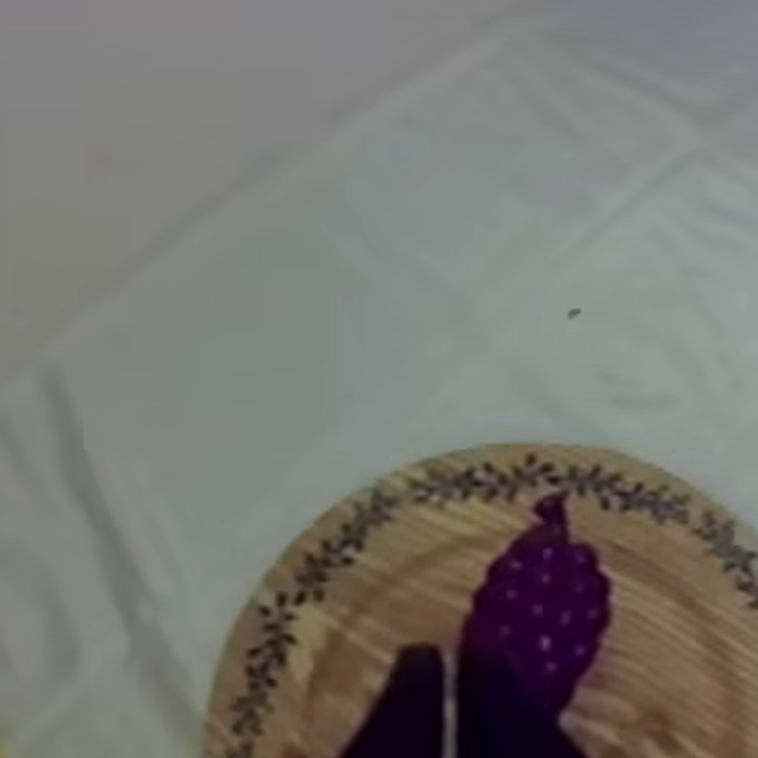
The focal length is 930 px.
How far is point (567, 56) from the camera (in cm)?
72.6
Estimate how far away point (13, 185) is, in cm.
55.6
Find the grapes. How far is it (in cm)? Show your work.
Position in the image: (548, 601)
Edge pixels: (490, 563), (603, 635)
Span in pixels = sqrt((603 - 490)^2 + (635 - 563)^2) = 134 px
True span: about 6.9 cm
Depth = focal length * true span / span in pixels = 930 * 6.9 / 134 = 47.9 cm
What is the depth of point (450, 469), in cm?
54.2
